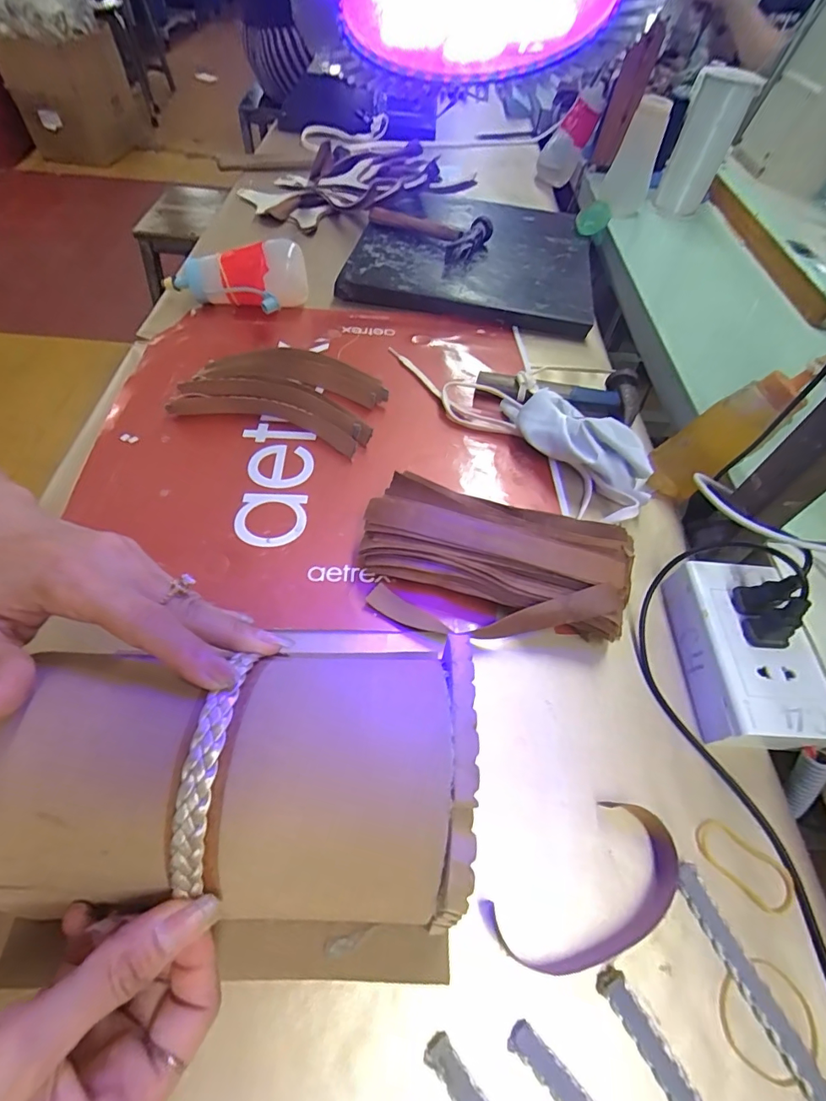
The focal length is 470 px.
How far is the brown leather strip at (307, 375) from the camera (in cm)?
48.2
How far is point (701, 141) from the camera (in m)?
0.675
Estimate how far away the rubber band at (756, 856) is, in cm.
26.7
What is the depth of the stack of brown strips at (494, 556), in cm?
33.8
